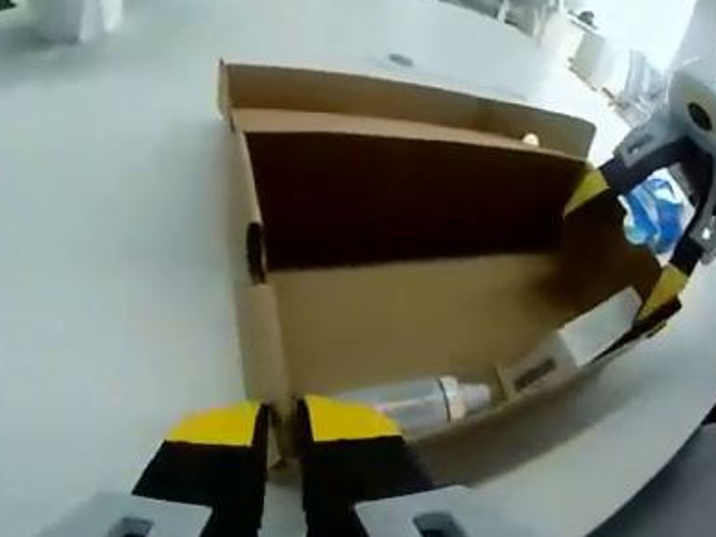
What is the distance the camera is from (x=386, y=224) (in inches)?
10.39

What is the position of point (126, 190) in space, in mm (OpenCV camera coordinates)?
(-168, -55, 244)

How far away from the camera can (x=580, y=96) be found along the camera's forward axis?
76.1 cm

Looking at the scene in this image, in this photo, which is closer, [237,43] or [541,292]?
[541,292]

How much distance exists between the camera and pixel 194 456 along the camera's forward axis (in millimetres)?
79

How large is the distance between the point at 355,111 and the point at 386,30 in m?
0.379

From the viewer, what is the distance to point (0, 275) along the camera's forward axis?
0.171m

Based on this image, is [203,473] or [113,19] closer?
[203,473]

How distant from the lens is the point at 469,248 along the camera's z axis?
309mm

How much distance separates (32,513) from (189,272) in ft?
0.576

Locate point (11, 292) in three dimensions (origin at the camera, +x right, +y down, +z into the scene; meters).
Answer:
(-0.209, 0.022, 0.170)

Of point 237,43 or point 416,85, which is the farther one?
point 237,43

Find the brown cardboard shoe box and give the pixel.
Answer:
[288,323]

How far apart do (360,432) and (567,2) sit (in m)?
5.210

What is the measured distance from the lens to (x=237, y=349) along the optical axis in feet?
0.677

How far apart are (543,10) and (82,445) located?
4045 mm

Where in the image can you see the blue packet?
(652, 209)

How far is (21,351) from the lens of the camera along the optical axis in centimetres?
15.5

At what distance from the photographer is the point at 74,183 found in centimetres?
23.2
